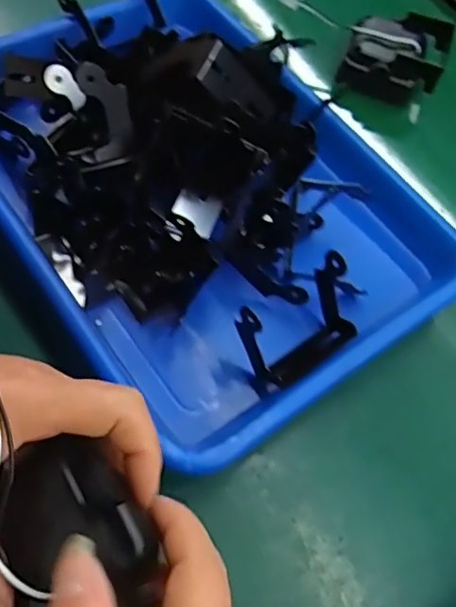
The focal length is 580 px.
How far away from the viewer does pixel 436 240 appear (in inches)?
15.27

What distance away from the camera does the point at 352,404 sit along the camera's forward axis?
0.353 metres

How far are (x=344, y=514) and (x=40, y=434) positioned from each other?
0.186m

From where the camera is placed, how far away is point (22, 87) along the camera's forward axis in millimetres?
384

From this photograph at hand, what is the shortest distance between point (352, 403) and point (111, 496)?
18.6 cm

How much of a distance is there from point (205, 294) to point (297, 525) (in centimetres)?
14.0

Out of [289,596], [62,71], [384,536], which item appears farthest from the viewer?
[62,71]

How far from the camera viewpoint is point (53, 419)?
0.674 feet

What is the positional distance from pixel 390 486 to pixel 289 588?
87mm

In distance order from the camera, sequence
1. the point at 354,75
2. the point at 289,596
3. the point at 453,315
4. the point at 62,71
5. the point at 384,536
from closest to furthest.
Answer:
the point at 289,596, the point at 384,536, the point at 62,71, the point at 453,315, the point at 354,75

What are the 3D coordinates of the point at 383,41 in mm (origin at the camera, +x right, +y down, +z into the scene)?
(127, -213, 487)

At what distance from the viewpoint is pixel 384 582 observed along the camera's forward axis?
30.6cm

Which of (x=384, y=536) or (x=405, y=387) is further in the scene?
(x=405, y=387)

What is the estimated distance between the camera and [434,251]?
1.275ft

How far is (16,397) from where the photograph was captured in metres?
0.202

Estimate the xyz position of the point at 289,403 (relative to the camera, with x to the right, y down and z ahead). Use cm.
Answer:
(3.2, 5.3, 31.0)

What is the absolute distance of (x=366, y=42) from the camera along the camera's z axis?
0.483 metres

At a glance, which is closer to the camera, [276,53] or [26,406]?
[26,406]

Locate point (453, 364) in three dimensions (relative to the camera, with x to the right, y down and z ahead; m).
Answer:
(0.149, 0.041, 0.395)

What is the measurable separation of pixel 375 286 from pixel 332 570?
177 millimetres

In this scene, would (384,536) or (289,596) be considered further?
(384,536)

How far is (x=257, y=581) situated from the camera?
0.952ft

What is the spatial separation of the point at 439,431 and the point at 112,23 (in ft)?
1.216
